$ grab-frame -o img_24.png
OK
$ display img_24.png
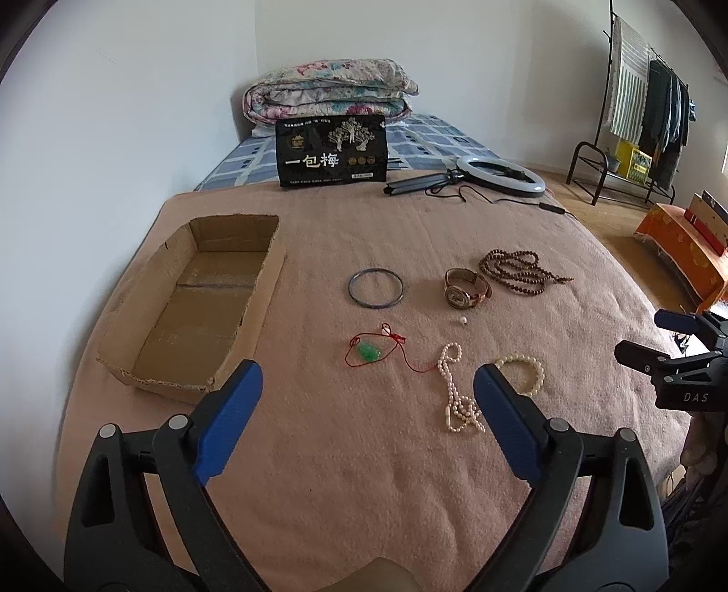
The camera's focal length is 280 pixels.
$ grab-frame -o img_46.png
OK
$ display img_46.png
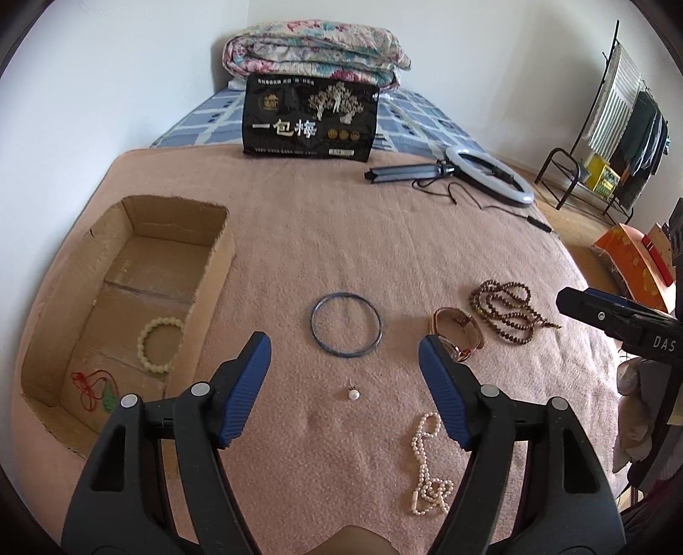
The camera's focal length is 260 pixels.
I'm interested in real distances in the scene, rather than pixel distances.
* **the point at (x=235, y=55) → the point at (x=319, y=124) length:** 71 cm.
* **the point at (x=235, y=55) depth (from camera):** 68 cm.
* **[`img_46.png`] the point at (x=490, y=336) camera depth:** 26 cm.
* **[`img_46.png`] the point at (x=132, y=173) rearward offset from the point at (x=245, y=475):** 20 cm.
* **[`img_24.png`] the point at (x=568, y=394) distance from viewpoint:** 23 cm.
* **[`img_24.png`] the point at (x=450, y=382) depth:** 25 cm.
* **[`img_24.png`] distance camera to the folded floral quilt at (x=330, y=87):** 94 cm.
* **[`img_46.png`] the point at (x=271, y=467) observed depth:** 16 cm.
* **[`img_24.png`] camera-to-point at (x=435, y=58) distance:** 121 cm.
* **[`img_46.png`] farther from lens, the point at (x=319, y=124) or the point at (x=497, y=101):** The point at (x=497, y=101).
